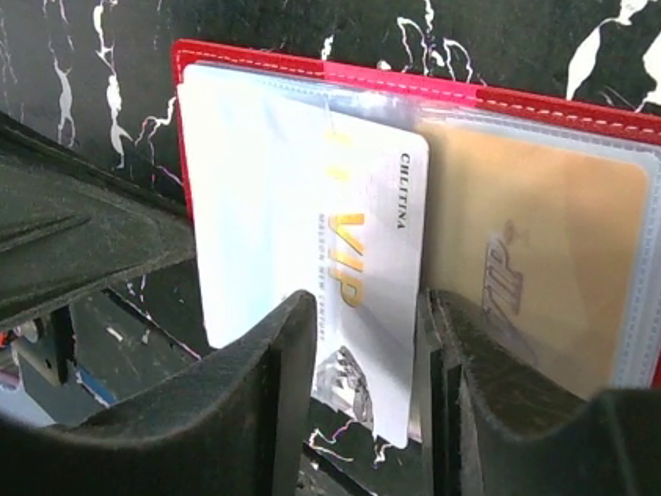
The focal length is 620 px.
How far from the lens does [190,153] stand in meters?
0.18

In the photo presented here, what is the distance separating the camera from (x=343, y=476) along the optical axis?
0.723 ft

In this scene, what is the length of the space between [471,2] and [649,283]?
0.224ft

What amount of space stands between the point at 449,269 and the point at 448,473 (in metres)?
0.05

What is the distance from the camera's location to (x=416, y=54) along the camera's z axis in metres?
0.14

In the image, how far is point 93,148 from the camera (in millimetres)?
249

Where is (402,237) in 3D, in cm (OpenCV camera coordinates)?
(1.7, -0.2, 14.5)

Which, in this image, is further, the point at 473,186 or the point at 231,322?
the point at 231,322

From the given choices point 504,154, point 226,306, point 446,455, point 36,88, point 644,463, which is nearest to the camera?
point 644,463

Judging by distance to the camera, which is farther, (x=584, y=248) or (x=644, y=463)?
(x=584, y=248)

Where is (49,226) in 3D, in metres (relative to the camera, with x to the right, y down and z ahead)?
(-0.081, -0.006, 0.187)

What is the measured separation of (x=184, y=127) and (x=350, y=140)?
0.06 metres

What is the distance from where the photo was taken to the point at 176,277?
0.791 feet

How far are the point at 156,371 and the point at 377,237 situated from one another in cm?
17.1

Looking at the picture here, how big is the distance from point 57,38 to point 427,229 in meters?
0.17

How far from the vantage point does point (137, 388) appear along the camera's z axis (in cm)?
30.5

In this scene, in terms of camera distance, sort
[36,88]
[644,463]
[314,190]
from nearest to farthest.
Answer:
[644,463] → [314,190] → [36,88]

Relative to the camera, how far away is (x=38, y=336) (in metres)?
0.34

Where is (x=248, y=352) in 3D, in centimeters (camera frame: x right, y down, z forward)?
(-1.3, 1.7, 10.1)

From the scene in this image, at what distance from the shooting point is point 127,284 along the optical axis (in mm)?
269

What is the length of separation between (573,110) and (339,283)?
7.4 cm

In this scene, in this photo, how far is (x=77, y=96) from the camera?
0.798 ft

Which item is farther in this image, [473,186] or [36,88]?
[36,88]
